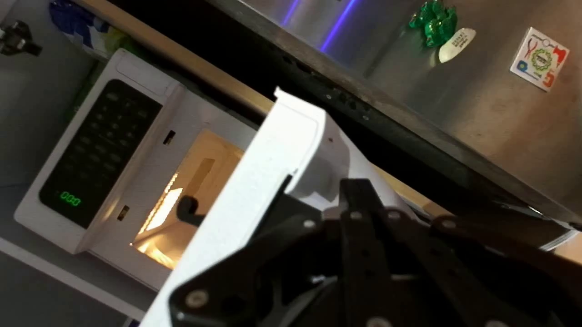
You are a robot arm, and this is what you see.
How far back from the lens is the surface at 256,24?
Answer: 14.6 inches
In this picture, how far from the camera is the surface at 106,36?
Answer: 18.9 inches
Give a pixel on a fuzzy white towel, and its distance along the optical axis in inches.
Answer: I don't see a fuzzy white towel.
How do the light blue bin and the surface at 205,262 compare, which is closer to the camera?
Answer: I don't see any light blue bin in this image.
